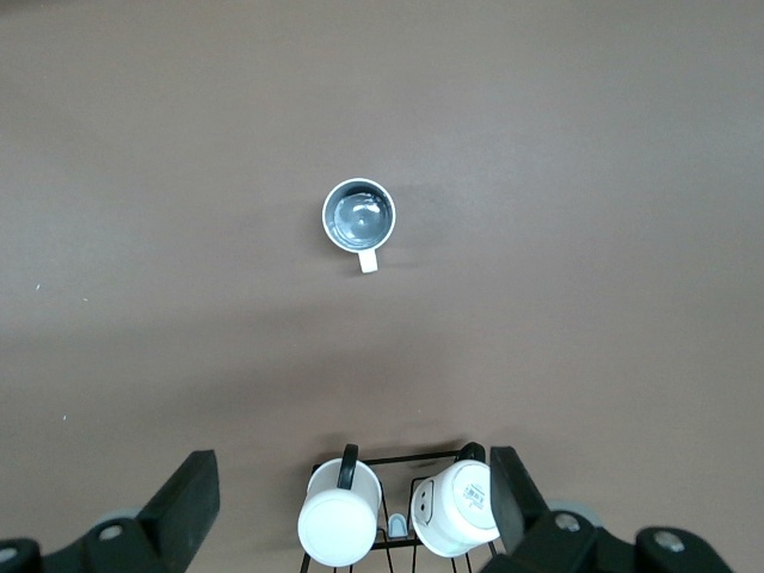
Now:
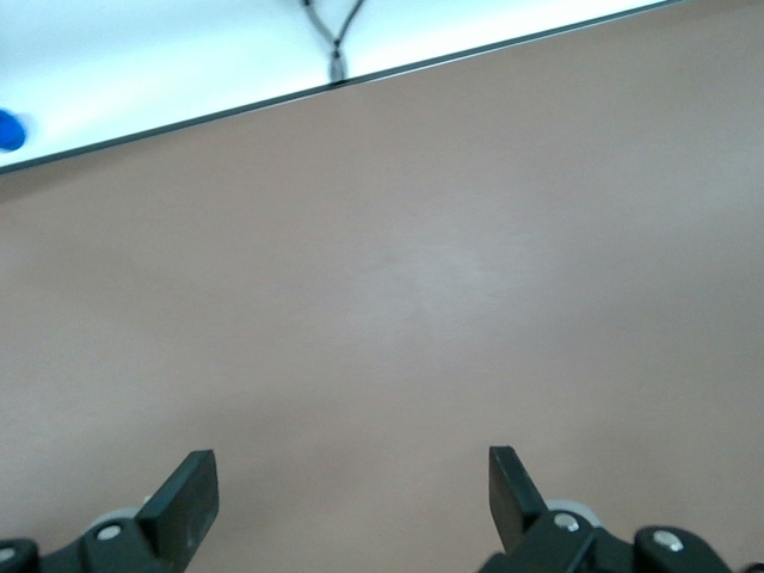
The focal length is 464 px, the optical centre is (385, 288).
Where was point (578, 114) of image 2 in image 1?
[460, 30]
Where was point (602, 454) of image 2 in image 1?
[393, 336]
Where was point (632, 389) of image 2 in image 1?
[435, 293]
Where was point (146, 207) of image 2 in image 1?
[55, 49]
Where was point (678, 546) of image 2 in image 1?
on the gripper
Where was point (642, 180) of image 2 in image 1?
[504, 109]
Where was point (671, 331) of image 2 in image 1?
[487, 252]
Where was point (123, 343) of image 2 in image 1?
[29, 161]
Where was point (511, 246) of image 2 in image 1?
[360, 146]
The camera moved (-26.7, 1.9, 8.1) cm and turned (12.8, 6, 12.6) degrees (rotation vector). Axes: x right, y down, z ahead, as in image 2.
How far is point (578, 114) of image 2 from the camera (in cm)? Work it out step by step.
Match in image 1: (460, 30)
Lens distortion: small
Without the rotation = (460, 30) rotated by (-12.8, -6, -12.6) degrees = (365, 149)
Shift in x = 365 - 578 = -213 px
Pixels from centre = 365 - 385 = -20 px
Depth = (focal length * move right - pixels from centre * move ahead) / shift = (464 * (-26.7) - (-20) * 8.1) / (-213) = (-12388.8 - (-162)) / (-213) = -12226.8 / (-213) = 57.4 cm
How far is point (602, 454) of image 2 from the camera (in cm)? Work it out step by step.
Match in image 1: (393, 336)
Lens distortion: small
Without the rotation = (393, 336) rotated by (-12.8, -6, -12.6) degrees = (366, 447)
Shift in x = 366 - 602 = -236 px
Pixels from centre = 366 - 385 = -19 px
Depth = (focal length * move right - pixels from centre * move ahead) / shift = (464 * (-26.7) - (-19) * 8.1) / (-236) = (-12388.8 - (-153.9)) / (-236) = -12234.9 / (-236) = 51.8 cm
